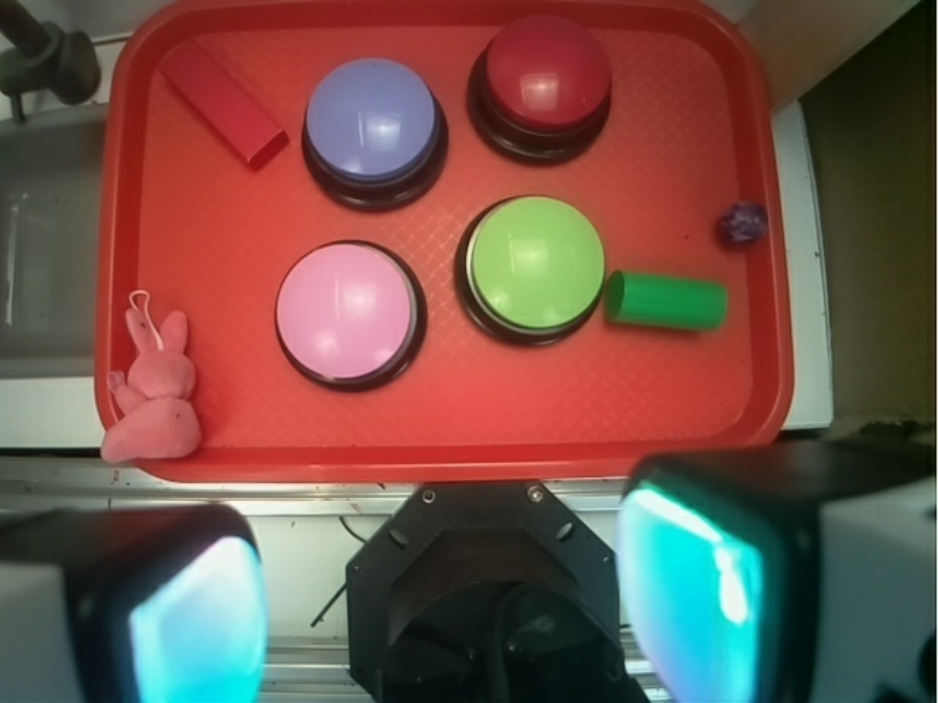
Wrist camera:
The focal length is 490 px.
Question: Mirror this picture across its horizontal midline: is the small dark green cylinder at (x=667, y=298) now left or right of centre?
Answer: right

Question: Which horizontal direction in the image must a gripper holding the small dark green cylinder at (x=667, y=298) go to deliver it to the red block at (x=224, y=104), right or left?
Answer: left

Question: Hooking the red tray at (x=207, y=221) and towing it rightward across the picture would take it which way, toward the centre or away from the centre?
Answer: toward the centre

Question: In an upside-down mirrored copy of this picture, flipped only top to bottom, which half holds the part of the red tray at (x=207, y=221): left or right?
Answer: left

